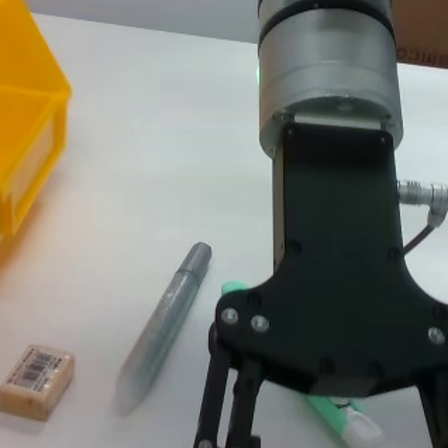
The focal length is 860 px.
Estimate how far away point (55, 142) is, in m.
0.521
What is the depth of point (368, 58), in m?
0.310
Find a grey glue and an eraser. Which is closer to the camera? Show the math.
Grey glue: pixel (165, 320), depth ≈ 42.1 cm
Eraser: pixel (37, 379), depth ≈ 37.3 cm
Comparison: 37.3 < 42.1
Closer to the camera: eraser
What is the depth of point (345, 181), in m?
0.292
